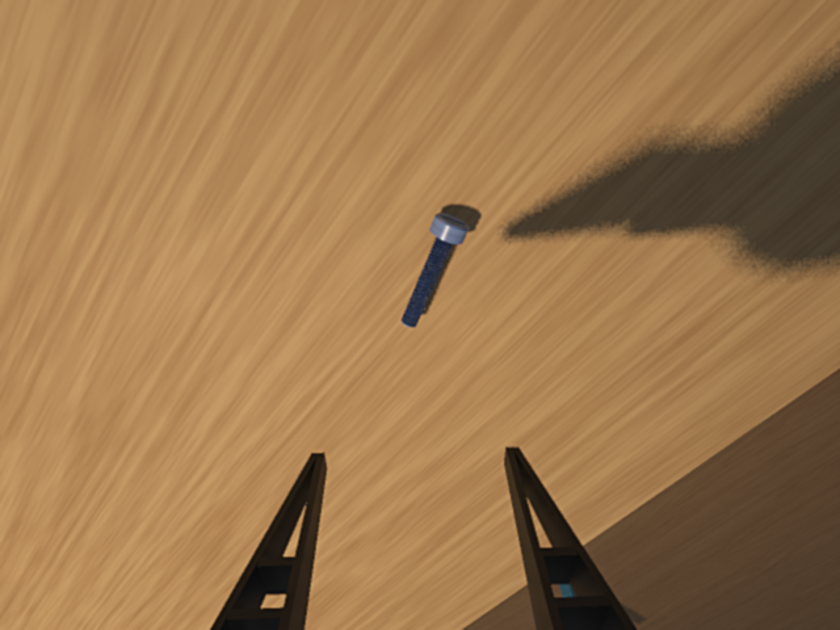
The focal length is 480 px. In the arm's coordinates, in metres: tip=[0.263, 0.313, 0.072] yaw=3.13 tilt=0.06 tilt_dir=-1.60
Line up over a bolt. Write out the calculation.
Bolt: pixel (446, 236)
Going straight down, the gripper lands at: (410, 279)
Gap right in the image ≈ 0.015 m
Gap up in the image ≈ 0.025 m
Image right, in the arm's axes = (cos(yaw), sin(yaw)) = (cos(3.13), sin(3.13)) = (-1.000, 0.012)
Image up, in the arm's axes = (-sin(yaw), cos(yaw)) = (-0.012, -1.000)
Move = gap right * image right + gap up * image up = 0.015 * (-1.000, 0.012) + 0.025 * (-0.012, -1.000) = (-0.015, -0.025) m
Goal = tip + move = (0.263, 0.313) + (-0.015, -0.025) = (0.248, 0.288) m
Distance to move = sqrt((-0.015)^2 + (-0.025)^2) = 0.029 m
Lined up to begin with (within 0.02 m)? 0.029 >= 0.02, so no
